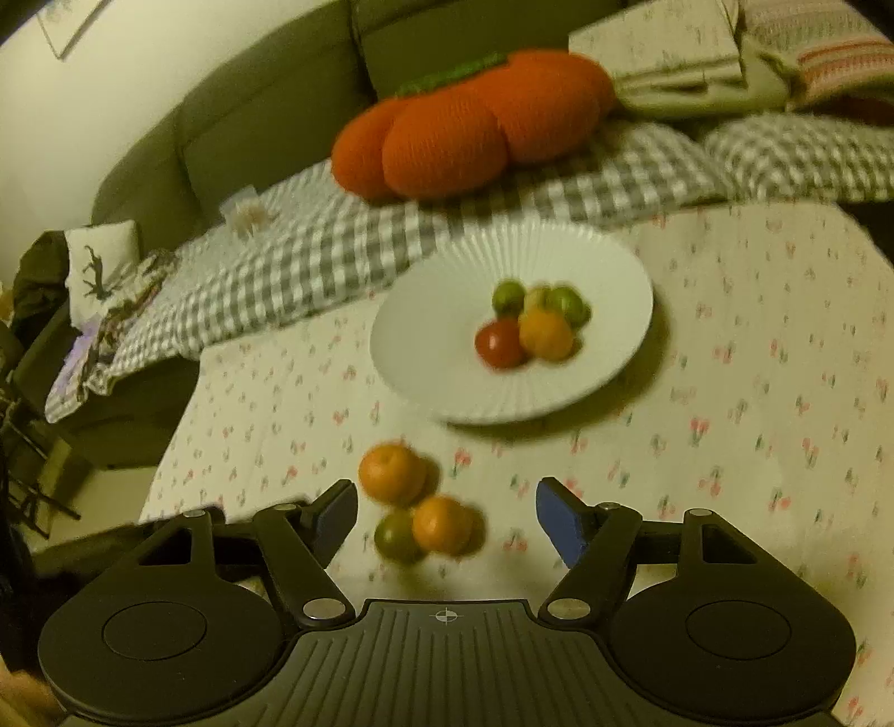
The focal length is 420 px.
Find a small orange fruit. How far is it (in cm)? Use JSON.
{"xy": [545, 331], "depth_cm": 25.3}
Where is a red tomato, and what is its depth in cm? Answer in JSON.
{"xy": [498, 344], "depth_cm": 27.7}
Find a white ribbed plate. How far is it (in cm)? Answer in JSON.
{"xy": [426, 324], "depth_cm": 32.9}
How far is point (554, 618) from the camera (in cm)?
5.6
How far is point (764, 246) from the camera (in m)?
0.269
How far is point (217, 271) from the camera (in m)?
0.534
